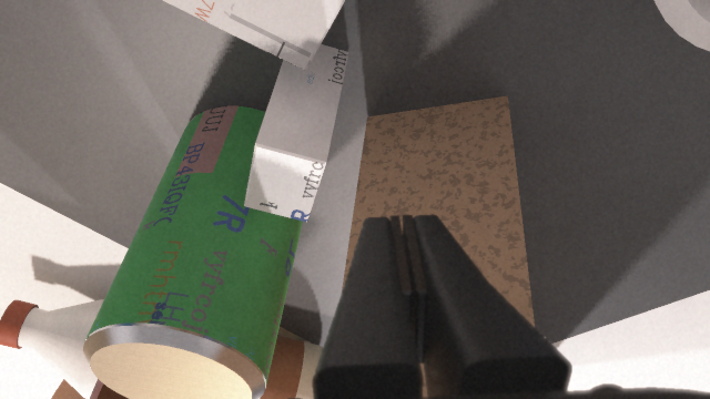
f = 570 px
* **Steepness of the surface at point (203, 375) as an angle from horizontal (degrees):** 0
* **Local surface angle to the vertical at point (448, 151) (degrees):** 0
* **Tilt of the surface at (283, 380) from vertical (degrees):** 15
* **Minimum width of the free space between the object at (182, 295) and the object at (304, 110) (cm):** 0.7
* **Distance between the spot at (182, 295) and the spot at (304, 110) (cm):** 7.7
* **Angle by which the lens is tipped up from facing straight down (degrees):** 48
